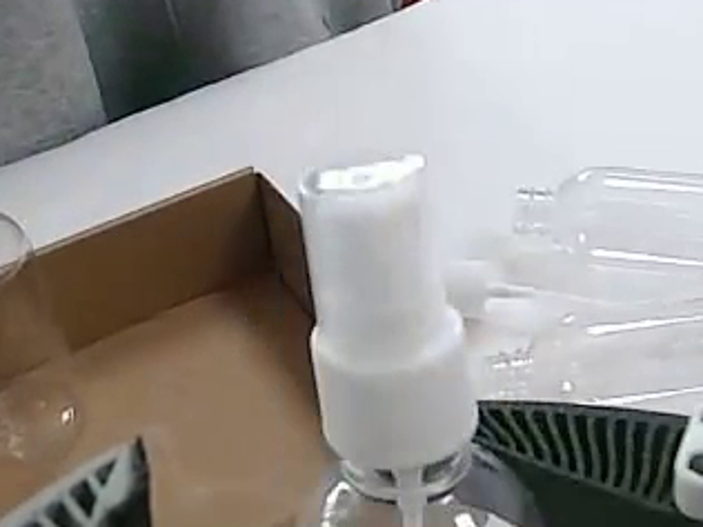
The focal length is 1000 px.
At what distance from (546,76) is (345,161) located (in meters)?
0.106

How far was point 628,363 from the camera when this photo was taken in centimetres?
36.0

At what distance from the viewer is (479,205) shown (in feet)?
1.374

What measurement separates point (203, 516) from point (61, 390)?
0.258 ft

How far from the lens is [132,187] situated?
1.439 ft

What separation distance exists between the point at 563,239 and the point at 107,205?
0.189m

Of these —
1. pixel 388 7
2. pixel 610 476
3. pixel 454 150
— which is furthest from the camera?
pixel 388 7

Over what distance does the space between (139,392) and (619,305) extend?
0.176 meters

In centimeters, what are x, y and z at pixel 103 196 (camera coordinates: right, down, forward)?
(-10.9, -3.0, 43.5)

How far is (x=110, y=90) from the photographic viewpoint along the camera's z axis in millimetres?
533

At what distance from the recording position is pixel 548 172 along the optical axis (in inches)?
17.01

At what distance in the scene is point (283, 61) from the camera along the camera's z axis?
1.640 feet

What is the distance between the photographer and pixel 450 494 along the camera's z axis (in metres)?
0.158

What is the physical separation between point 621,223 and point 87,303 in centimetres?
20.9

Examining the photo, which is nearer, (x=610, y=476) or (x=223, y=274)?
(x=610, y=476)

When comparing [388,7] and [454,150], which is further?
[388,7]

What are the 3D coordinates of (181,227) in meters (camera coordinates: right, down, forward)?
(-0.065, -0.014, 0.382)

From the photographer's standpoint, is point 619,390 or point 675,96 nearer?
point 619,390

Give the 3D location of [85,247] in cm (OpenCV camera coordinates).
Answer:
(-10.1, -0.6, 37.2)

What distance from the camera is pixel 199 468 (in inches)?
13.04

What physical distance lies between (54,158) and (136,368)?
0.461 feet

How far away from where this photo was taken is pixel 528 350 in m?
0.365

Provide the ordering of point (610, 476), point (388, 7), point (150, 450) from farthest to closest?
point (388, 7)
point (150, 450)
point (610, 476)
